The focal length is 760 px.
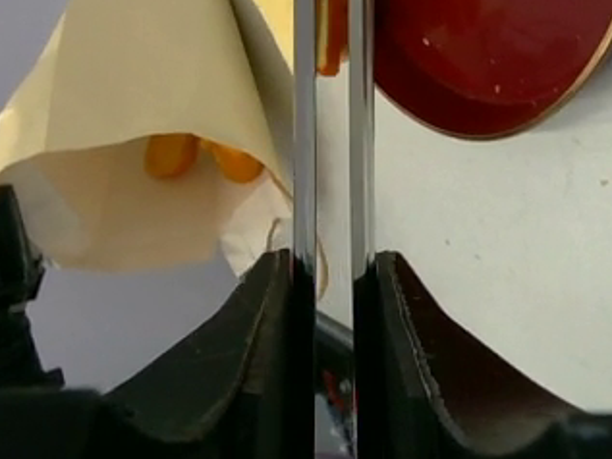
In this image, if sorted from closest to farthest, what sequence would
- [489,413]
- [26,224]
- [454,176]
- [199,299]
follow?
[489,413], [454,176], [26,224], [199,299]

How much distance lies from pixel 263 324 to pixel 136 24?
55.2cm

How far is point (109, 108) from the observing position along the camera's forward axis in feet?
1.849

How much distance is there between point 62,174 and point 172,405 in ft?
2.040

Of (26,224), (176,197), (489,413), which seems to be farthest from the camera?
(176,197)

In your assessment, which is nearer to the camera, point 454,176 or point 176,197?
point 454,176

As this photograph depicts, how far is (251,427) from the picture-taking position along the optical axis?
68 mm

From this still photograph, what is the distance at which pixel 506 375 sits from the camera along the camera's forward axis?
0.087 meters

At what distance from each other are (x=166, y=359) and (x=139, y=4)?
1.890 ft

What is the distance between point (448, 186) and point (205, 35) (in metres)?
0.270

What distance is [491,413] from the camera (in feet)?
0.240

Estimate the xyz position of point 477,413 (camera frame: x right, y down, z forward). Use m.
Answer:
(0.016, 0.017, 0.073)

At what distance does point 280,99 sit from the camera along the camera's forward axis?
648 millimetres

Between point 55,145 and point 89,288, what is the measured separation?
50.5 cm

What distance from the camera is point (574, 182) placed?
330 mm

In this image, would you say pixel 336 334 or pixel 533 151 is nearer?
pixel 533 151

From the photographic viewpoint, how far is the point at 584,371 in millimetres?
380

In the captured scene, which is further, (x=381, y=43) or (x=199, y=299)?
(x=199, y=299)

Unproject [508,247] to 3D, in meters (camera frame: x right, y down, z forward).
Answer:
(0.108, 0.009, 0.404)

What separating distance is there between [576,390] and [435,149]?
151 mm

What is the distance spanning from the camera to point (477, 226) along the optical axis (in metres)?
0.425

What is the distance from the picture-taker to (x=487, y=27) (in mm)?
341

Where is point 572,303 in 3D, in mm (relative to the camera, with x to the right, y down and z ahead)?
(129, 36, 366)
